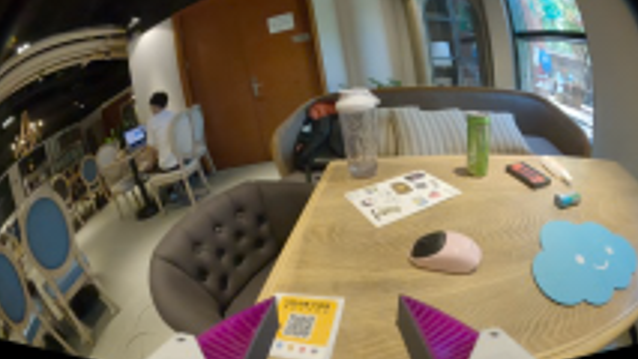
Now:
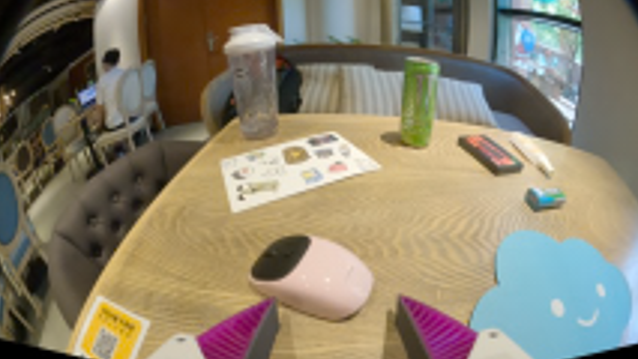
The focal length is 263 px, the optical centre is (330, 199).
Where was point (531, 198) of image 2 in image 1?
[557, 201]
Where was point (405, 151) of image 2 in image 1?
[473, 180]
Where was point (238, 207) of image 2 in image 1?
[379, 223]
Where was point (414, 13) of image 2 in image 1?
[443, 49]
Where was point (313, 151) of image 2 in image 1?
[412, 184]
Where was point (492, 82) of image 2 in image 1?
[521, 109]
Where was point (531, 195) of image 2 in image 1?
[557, 199]
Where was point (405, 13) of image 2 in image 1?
[435, 49]
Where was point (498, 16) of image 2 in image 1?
[516, 40]
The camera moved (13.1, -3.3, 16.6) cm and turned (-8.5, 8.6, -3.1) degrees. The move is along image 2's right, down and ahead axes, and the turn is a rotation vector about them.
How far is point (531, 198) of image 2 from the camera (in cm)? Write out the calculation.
Same point in image 1: (557, 201)
Lens distortion: too large to triangulate
Depth by eye ≈ 29.1 cm
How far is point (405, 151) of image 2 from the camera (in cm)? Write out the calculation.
Same point in image 1: (473, 180)
Lens distortion: too large to triangulate
Depth by eye ≈ 41.9 cm
